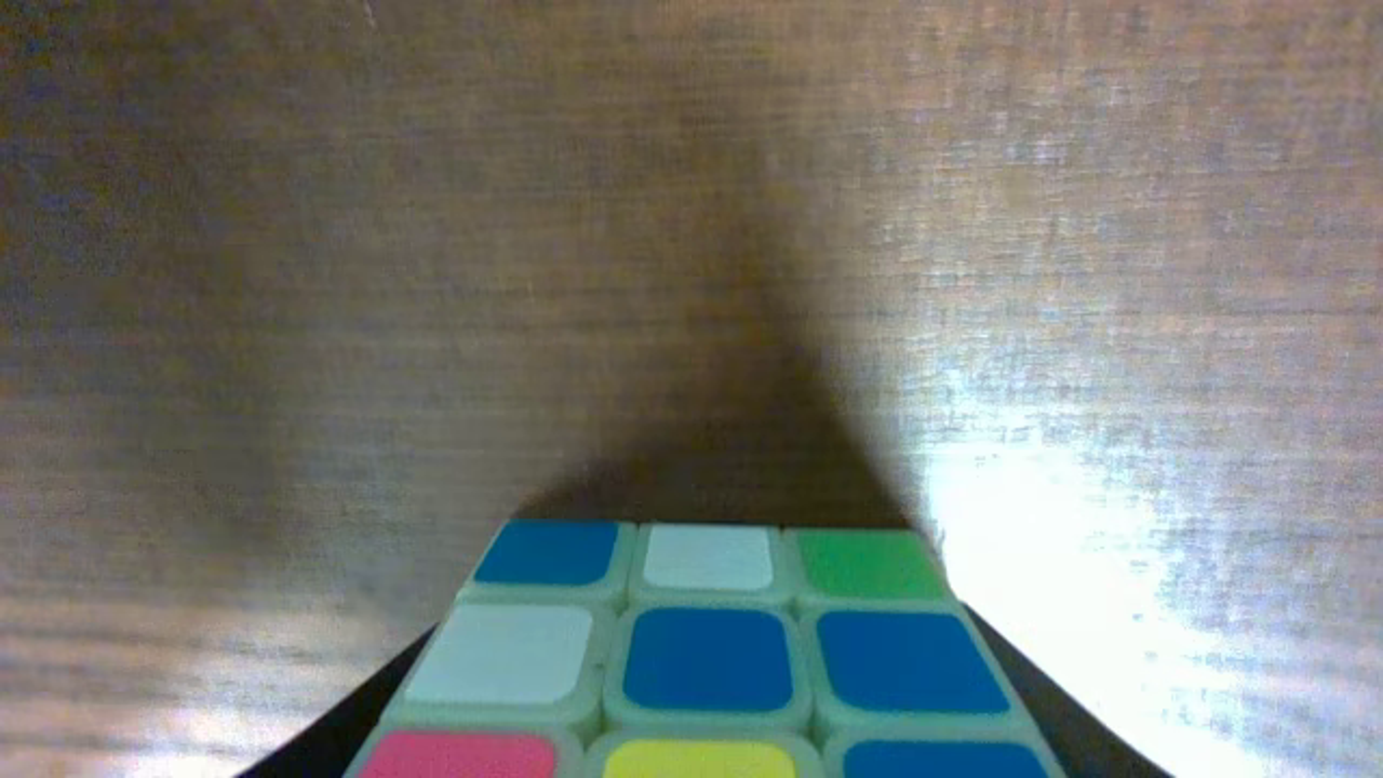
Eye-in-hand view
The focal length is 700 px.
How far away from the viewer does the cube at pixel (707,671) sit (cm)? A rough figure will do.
7 centimetres
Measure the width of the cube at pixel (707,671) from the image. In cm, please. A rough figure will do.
2 centimetres
